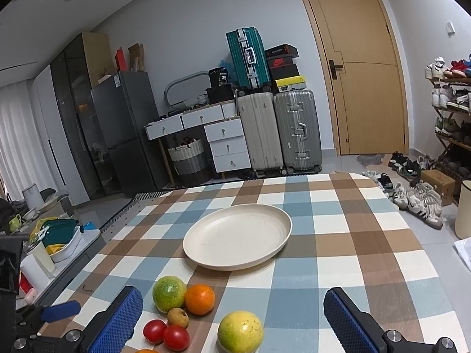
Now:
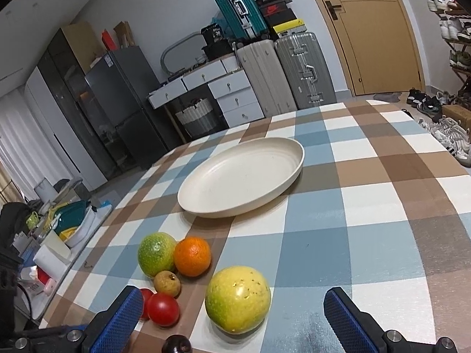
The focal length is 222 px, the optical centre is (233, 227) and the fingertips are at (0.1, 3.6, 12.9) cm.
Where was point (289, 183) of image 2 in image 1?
[278, 250]
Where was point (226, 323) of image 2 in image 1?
[236, 348]
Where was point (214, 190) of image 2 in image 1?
[213, 244]
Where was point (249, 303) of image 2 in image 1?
[252, 336]
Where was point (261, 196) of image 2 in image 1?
[257, 259]
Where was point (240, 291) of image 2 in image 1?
[245, 327]
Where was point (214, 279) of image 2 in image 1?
[228, 318]
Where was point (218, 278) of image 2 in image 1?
[232, 318]
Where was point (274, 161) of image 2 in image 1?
[266, 227]
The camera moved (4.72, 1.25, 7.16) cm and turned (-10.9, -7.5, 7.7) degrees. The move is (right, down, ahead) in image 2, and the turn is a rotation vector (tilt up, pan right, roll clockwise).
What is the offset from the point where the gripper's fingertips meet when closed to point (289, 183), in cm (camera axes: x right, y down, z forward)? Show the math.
In image 1: (278, 250)
Lens distortion: small
With the camera's turn undone = (278, 250) rotated by (10.9, 7.5, -7.7) degrees = (309, 199)
Shift in x = 309 - 289 = 20 px
Pixels from centre = 309 - 233 = 76 px
Depth = (focal length * move right - pixels from centre * move ahead) / shift = (222 * 4.72 - 76 * 7.16) / 20 = (1047.84 - 544.16) / 20 = 503.68 / 20 = 25.2 cm
Right of the camera ≈ 6.7 cm
Down from the camera ≈ -5.2 cm
Offset = (right, down, depth) - fingertips = (6.7, -5.2, 25.2) - (0.1, 3.6, 12.9) = (6.6, -8.8, 12.3) cm
Between the fingers? no
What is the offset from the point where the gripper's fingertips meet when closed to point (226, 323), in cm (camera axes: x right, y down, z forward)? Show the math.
In image 1: (236, 348)
Lens distortion: significant, but it mostly cancels in the depth
With the camera's turn undone = (236, 348) rotated by (10.9, 7.5, -7.7) degrees = (276, 296)
Shift in x = 276 - 226 = 50 px
Pixels from centre = 276 - 233 = 43 px
Depth = (focal length * move right - pixels from centre * move ahead) / shift = (222 * 4.72 - 43 * 7.16) / 50 = (1047.84 - 307.88) / 50 = 739.96 / 50 = 14.8 cm
Right of the camera ≈ -0.4 cm
Down from the camera ≈ 6.8 cm
Offset = (right, down, depth) - fingertips = (-0.4, 6.8, 14.8) - (0.1, 3.6, 12.9) = (-0.5, 3.2, 1.9) cm
Between the fingers? no
